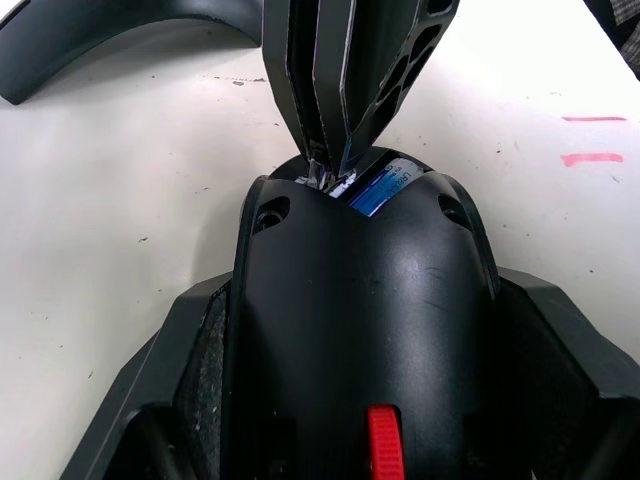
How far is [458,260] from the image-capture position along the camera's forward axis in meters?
0.083

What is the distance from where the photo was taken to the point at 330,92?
7.1cm

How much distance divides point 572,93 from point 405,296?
0.137 m

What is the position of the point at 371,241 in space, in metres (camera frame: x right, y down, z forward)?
(0.011, 0.000, 0.083)

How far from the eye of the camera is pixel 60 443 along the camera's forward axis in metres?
0.088

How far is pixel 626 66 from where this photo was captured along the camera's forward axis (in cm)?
16.5

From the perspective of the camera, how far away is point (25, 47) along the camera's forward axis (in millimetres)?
150

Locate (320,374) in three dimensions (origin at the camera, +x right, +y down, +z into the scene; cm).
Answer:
(0.0, 2.4, 7.0)

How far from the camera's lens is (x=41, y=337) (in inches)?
4.03

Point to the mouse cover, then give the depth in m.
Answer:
[110, 34], 0.148 m

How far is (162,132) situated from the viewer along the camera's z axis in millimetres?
143

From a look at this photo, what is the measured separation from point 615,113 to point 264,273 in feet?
0.504

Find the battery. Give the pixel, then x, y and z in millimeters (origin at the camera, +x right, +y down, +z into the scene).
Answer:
[377,188], at (14, -13, 97)

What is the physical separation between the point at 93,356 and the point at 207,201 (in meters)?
0.054

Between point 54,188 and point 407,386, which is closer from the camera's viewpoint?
point 407,386

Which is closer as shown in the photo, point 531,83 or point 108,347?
point 108,347

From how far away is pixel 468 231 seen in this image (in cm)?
8.9

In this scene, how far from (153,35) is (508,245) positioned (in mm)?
170
